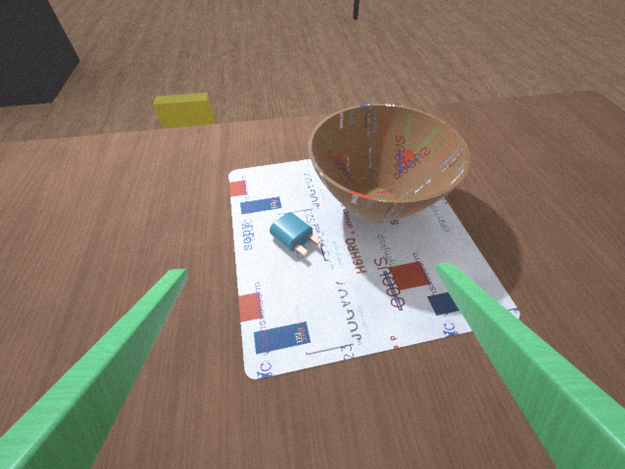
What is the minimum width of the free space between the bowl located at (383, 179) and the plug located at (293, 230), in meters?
Around 0.04 m.
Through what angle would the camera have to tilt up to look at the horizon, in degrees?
Around 51 degrees.
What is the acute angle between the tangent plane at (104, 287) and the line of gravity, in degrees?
Around 90 degrees.
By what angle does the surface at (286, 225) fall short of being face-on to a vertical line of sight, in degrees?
Around 1 degree.
